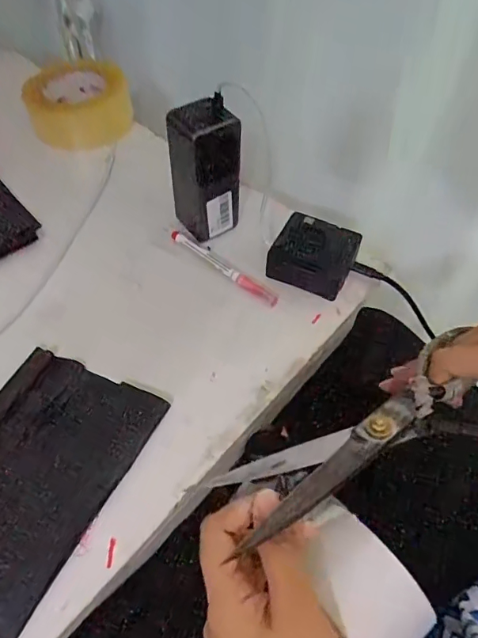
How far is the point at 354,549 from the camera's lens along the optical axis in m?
0.27

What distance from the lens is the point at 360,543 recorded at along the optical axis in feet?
0.89

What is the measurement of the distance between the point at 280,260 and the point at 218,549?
29.1cm

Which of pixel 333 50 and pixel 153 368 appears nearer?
pixel 153 368

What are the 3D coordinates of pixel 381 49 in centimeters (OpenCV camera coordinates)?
(15.9, -30.2, 54.2)

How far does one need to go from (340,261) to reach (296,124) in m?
0.55

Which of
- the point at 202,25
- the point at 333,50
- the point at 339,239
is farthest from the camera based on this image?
the point at 202,25

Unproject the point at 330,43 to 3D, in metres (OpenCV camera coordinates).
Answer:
(0.113, -0.341, 0.597)

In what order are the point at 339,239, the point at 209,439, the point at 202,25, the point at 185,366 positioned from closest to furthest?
the point at 209,439 → the point at 185,366 → the point at 339,239 → the point at 202,25

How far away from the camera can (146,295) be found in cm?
47.9

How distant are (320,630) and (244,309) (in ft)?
0.91

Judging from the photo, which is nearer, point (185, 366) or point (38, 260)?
point (185, 366)

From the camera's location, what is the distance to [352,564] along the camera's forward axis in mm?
268

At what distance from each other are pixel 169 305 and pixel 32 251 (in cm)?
17.5

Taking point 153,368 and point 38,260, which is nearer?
point 153,368

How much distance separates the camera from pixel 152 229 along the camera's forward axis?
525mm

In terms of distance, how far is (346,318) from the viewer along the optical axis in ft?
1.53

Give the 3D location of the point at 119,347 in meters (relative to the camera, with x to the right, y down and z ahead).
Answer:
(-0.107, 0.026, 0.434)

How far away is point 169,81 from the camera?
103.8cm

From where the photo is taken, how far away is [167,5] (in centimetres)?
83.1

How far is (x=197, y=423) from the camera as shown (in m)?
0.40

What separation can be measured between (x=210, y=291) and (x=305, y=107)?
0.52 metres

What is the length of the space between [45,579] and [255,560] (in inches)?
6.46
